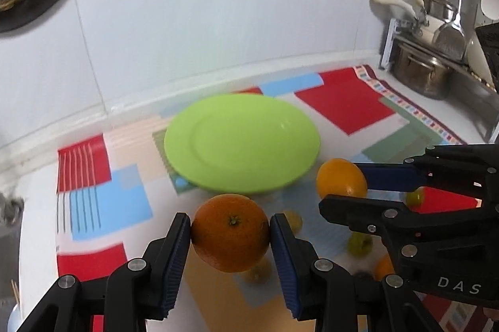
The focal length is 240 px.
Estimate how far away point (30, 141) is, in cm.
30.5
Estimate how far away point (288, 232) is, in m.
0.098
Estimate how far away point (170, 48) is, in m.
0.345
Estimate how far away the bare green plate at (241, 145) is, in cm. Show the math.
Physical span: about 21.5 cm
Edge pixels: (164, 137), (319, 149)
Apparent span = sqrt((319 - 164)^2 + (149 - 137)^2) = 155 px
Depth = focal length * physical span / apparent span = 240 * 21.5 / 155 = 33.3 cm
